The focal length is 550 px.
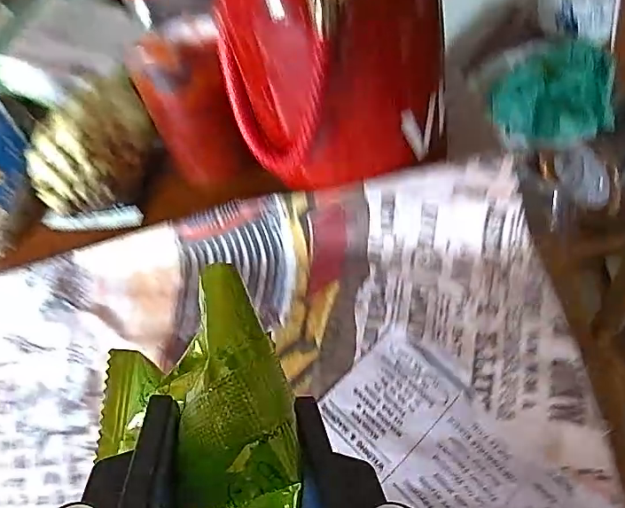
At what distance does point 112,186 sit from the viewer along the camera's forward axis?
301 millimetres

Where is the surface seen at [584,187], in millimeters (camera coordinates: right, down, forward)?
(290, -72, 525)

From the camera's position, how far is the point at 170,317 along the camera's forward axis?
0.901 ft

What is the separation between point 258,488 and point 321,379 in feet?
0.463

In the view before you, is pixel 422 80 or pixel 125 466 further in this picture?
pixel 422 80

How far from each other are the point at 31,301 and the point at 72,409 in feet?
0.267

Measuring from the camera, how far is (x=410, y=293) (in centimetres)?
25.8

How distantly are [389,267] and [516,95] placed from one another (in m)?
0.342

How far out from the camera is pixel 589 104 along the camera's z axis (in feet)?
1.587

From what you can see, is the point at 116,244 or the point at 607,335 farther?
the point at 607,335

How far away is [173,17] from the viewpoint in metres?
0.255

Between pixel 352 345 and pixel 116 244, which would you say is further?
pixel 116 244

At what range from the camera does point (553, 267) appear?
0.833 feet

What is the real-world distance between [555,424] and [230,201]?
0.214m

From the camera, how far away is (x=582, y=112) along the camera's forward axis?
47.9 cm

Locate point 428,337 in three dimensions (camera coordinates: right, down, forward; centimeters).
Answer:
(5.4, 3.7, 24.4)

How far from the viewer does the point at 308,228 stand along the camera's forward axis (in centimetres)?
28.0
